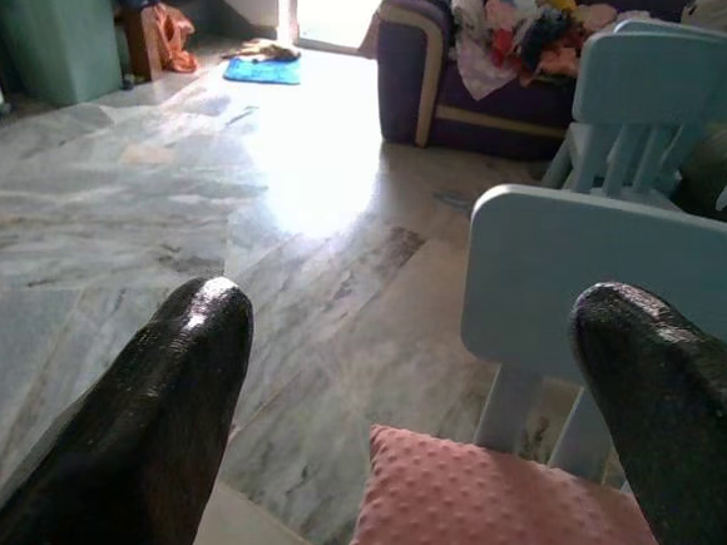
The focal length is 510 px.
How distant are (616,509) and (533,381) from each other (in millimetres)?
152

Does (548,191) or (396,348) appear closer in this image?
(548,191)

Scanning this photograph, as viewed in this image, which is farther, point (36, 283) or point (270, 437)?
point (36, 283)

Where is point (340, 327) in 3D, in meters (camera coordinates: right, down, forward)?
(-0.054, 0.130, 1.216)

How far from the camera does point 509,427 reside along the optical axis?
1.887 ft

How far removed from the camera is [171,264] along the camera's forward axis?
134.3 centimetres

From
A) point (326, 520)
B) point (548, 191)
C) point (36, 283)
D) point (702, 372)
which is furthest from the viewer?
point (36, 283)

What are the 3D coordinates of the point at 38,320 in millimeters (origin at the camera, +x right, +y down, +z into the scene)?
(-730, 107, 1168)

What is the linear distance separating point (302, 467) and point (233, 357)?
3.023 feet

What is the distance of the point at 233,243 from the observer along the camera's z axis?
1.433 m

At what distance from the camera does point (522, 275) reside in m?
0.486

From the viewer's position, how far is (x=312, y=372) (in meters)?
1.108

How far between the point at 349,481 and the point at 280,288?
541 millimetres

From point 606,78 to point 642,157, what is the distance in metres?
0.301

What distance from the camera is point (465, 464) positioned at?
1.823ft

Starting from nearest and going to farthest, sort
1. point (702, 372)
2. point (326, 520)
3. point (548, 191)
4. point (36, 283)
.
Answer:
point (702, 372) < point (548, 191) < point (326, 520) < point (36, 283)

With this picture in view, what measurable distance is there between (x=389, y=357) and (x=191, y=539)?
1094 millimetres

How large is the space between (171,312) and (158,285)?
1.289 m

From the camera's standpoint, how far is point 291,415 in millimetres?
1025

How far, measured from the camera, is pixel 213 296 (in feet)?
0.296

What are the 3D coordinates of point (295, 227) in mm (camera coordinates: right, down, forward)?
(-201, -134, 1514)

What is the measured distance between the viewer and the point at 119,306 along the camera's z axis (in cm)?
121.9

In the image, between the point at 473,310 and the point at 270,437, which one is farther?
the point at 270,437
